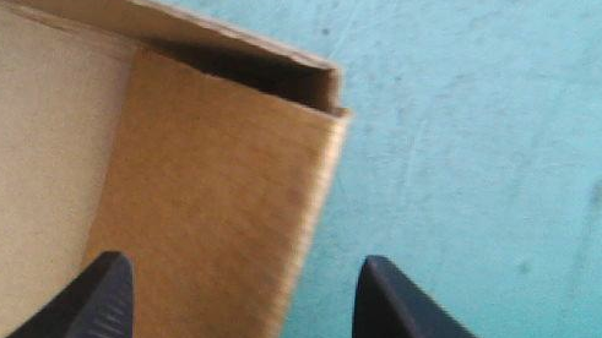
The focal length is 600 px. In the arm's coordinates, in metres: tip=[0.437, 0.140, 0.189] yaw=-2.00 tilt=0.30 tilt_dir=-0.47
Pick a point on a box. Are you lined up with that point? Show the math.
Box: pixel (47, 118)
Going straight down, the gripper lands at: (244, 297)
Error right in the picture ≈ -0.066 m
Error up in the picture ≈ 0.031 m
Picture right, in the arm's axes = (cos(yaw), sin(yaw)) = (cos(-2.00), sin(-2.00)) = (-0.416, -0.909)
Picture up, in the arm's axes = (-sin(yaw), cos(yaw)) = (0.909, -0.416)
Move = error right × picture right + error up × picture up = -0.066 × (-0.416, -0.909) + 0.031 × (0.909, -0.416) = (0.056, 0.047) m
Goal = tip + move = (0.437, 0.140) + (0.056, 0.047) = (0.493, 0.187) m
Distance to move = √(0.056² + 0.047²) = 0.073 m
Lined up (within 0.02 m)? 0.073 ≥ 0.02, so no
